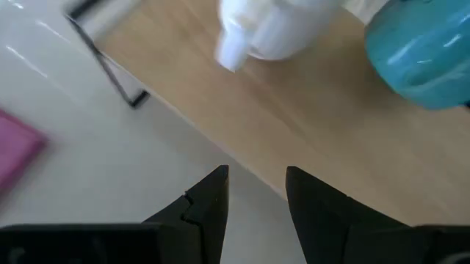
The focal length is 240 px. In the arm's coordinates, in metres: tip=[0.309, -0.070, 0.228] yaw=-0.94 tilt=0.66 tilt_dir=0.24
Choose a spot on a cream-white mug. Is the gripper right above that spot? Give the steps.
Cream-white mug: pixel (279, 30)
Spot straight below the gripper: (221, 184)
Gap right in the image ≈ 0.024 m
Gap up in the image ≈ 0.098 m
Image right, in the arm's axes = (cos(yaw), sin(yaw)) = (cos(-0.94), sin(-0.94)) = (0.590, -0.808)
Image up, in the arm's axes = (-sin(yaw), cos(yaw)) = (0.808, 0.590)
Move = gap right × image right + gap up × image up = 0.024 × (0.590, -0.808) + 0.098 × (0.808, 0.590) = (0.093, 0.038) m
Goal = tip + move = (0.309, -0.070) + (0.093, 0.038) = (0.402, -0.032) m
Distance to move = √(0.093² + 0.038²) = 0.100 m
Lined up (within 0.02 m)? 0.100 ≥ 0.02, so no
